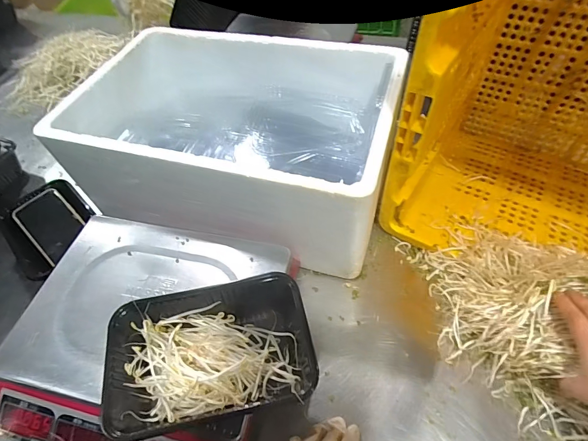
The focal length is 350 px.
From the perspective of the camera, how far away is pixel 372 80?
1.854ft

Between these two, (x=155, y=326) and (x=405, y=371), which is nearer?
(x=155, y=326)

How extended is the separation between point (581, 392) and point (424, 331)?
168 mm

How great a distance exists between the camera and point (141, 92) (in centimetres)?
61.8

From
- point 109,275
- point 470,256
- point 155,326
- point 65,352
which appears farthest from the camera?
point 470,256

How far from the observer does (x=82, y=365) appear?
0.391 metres

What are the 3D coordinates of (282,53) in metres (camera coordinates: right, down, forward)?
(-0.018, -0.277, 0.586)

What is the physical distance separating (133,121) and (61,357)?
1.287ft

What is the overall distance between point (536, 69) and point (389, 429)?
58.7 centimetres

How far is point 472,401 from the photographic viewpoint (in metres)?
0.427

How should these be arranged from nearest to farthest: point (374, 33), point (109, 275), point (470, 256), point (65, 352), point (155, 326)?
point (155, 326) < point (65, 352) < point (109, 275) < point (470, 256) < point (374, 33)

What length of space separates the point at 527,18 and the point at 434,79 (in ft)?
1.005

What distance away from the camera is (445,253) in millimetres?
523

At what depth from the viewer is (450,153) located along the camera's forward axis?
65.1 cm

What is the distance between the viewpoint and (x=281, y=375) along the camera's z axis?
355 millimetres

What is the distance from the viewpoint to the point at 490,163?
643 mm

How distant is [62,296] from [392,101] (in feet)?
1.589

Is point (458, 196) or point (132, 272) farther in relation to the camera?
point (458, 196)

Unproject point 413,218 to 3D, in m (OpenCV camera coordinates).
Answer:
(0.192, -0.004, 0.566)

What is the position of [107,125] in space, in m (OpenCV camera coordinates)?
(-0.303, -0.155, 0.573)

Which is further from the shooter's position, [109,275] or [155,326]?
[109,275]

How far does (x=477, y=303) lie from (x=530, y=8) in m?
0.442

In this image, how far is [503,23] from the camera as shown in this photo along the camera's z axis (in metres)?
0.553
